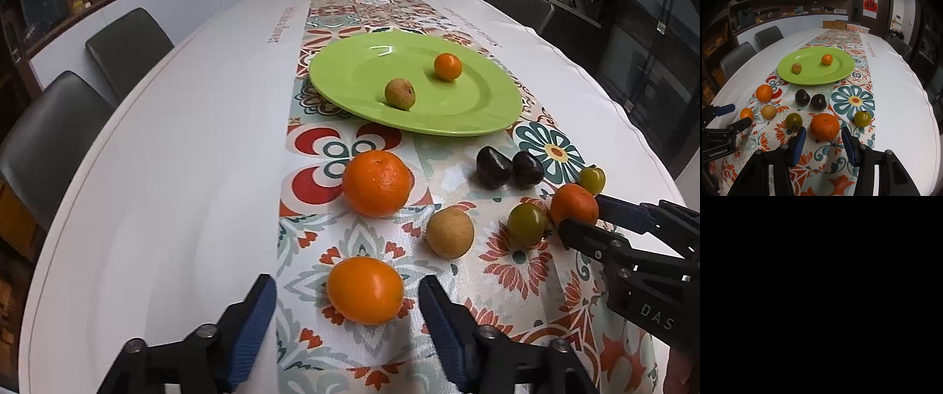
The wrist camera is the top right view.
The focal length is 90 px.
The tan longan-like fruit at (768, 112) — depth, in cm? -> approx. 14.0 cm
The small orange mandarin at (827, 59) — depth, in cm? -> approx. 22.8 cm
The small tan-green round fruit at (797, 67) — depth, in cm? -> approx. 20.9 cm
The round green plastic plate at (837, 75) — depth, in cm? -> approx. 20.0 cm
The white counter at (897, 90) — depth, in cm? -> approx. 20.3 cm
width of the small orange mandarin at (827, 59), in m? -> approx. 0.032 m
